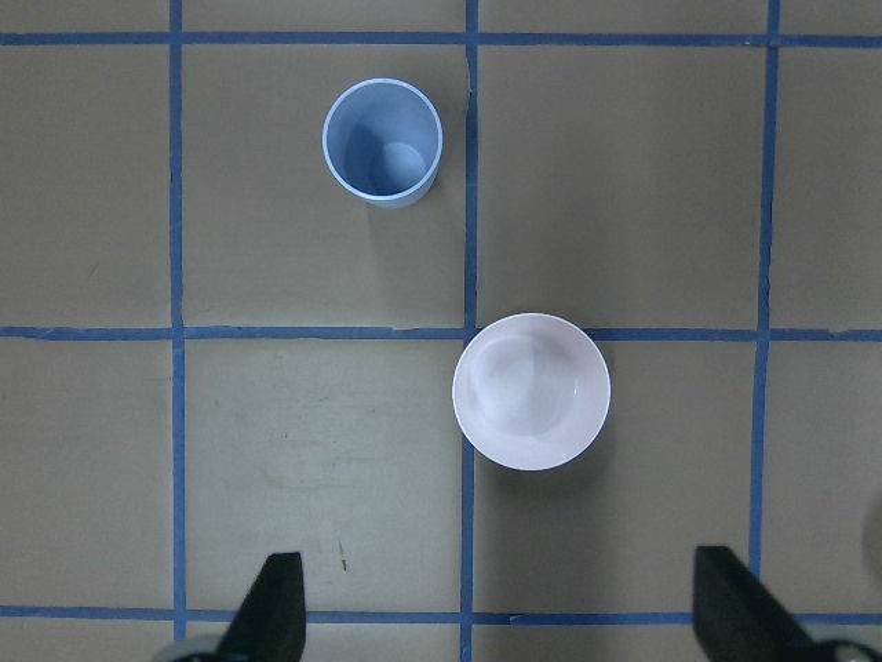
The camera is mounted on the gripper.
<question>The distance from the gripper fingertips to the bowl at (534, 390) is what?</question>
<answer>The gap is 37.1 cm.</answer>
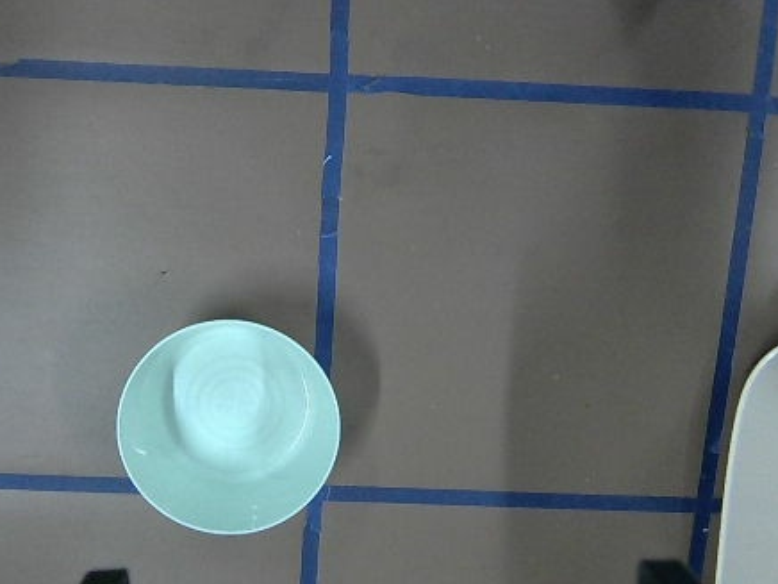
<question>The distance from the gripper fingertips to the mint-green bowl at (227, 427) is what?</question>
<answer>The gap is 33.7 cm.</answer>
